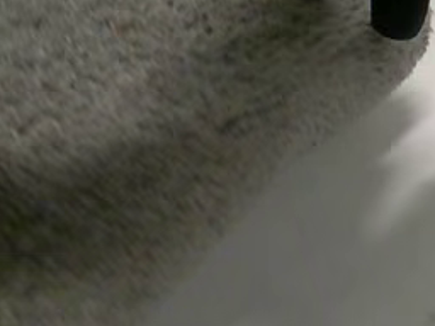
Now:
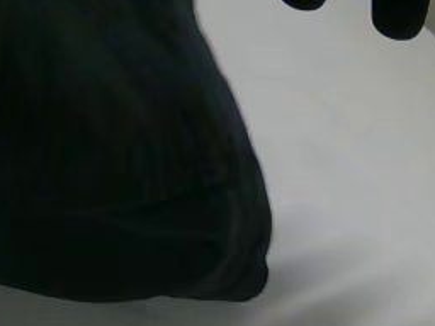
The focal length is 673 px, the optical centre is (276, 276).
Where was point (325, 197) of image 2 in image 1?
out of view
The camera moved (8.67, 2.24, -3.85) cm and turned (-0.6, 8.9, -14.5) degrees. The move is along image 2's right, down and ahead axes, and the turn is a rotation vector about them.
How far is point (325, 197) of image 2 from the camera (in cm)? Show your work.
Same point in image 1: out of view, so can't triangulate
Estimated depth ≈ 32.0 cm
